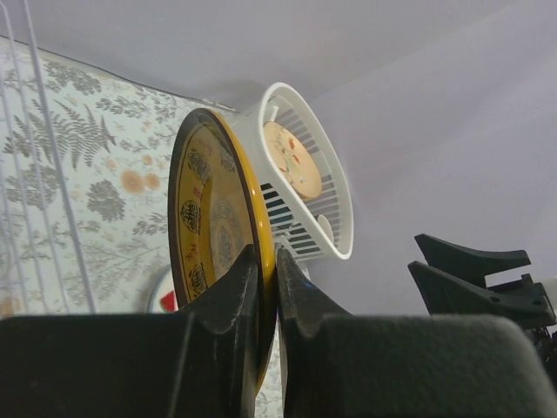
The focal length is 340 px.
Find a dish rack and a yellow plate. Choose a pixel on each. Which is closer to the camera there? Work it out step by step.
Dish rack: pixel (297, 228), depth ≈ 71.4 cm
Yellow plate: pixel (218, 211), depth ≈ 19.0 cm
Depths: 19.0 < 71.4
Answer: yellow plate
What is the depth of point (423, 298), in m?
0.36
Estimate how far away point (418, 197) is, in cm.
84.2
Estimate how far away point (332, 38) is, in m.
0.69
